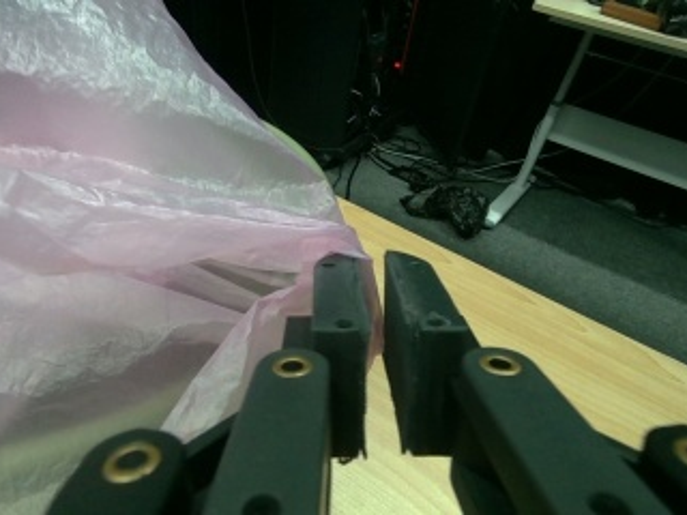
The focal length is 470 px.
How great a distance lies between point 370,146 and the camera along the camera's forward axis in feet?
6.60

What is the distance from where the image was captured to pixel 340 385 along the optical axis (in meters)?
0.08

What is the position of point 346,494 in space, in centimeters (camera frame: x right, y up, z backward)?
(0.2, -15.1, -29.6)

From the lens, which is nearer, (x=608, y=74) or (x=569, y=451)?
(x=569, y=451)

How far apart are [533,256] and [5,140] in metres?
1.68

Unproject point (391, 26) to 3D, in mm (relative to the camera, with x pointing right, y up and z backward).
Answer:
(197, 947, -1912)

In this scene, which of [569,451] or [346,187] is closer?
[569,451]

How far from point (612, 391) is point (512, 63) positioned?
1506 millimetres

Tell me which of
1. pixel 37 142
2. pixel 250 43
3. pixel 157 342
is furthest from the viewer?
pixel 250 43

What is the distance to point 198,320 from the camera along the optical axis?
13.1 cm

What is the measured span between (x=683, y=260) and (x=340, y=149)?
4.430 ft

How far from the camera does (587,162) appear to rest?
6.546ft

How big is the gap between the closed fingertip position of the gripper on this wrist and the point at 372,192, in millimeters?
1697

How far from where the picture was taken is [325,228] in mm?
128

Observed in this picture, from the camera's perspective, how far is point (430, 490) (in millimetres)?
306

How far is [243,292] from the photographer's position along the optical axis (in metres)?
0.14

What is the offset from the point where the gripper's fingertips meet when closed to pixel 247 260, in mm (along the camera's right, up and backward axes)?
(-33, 6, -17)

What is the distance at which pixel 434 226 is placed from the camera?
1.68m

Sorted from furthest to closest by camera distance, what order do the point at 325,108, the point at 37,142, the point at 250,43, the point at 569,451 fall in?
the point at 325,108 → the point at 250,43 → the point at 37,142 → the point at 569,451

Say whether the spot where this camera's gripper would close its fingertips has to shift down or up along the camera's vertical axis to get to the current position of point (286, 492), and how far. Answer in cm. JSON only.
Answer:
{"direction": "down", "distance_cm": 1.7}

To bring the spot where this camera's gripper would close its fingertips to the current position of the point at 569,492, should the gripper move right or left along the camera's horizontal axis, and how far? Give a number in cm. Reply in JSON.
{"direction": "right", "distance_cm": 1.7}

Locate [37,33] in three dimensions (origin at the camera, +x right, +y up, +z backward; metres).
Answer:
(-0.101, 0.074, -0.150)

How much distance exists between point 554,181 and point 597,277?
1.900 feet

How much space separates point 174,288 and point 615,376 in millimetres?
403

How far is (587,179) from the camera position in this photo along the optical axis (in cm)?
201.9

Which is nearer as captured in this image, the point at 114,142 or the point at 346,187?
the point at 114,142

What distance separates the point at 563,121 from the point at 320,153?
92.2 centimetres
